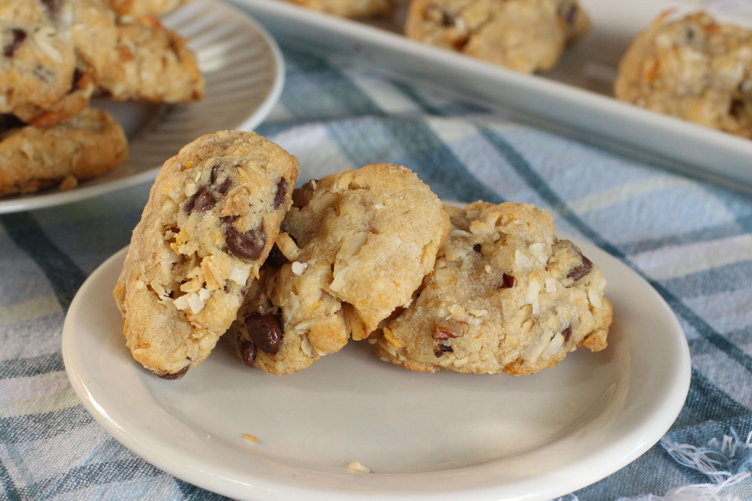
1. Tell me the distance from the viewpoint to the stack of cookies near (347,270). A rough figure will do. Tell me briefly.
It's 0.26 meters away.
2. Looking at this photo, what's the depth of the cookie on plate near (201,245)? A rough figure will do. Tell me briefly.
Maybe 0.26 meters.
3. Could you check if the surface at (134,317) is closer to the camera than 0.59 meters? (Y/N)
Y
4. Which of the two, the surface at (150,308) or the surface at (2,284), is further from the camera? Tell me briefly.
The more distant is the surface at (2,284).
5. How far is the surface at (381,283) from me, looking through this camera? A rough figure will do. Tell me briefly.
I'd estimate 0.26 meters.
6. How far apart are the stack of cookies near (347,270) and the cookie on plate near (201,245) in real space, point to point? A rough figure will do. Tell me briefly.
Approximately 0.04 meters.
